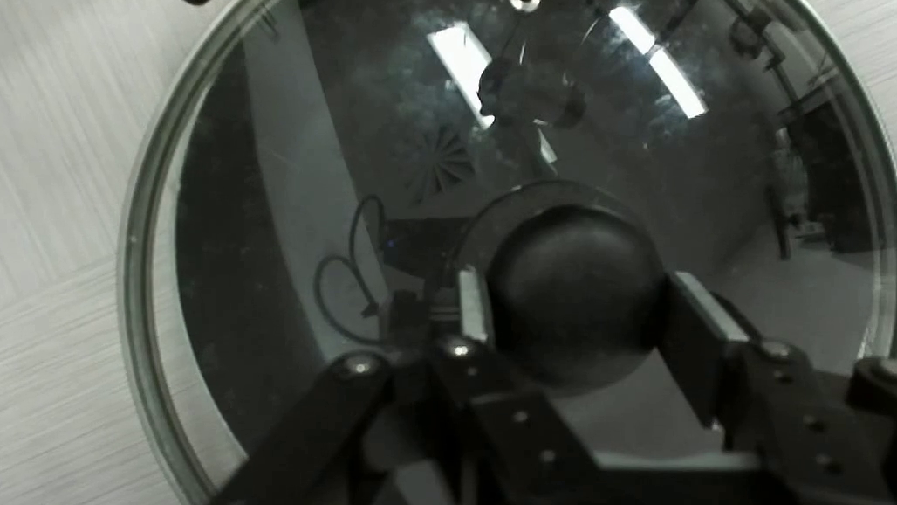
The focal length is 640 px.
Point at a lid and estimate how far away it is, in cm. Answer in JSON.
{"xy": [455, 77], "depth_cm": 21.3}
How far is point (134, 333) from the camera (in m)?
0.208
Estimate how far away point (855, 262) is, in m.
0.228
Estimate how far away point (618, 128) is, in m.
0.219
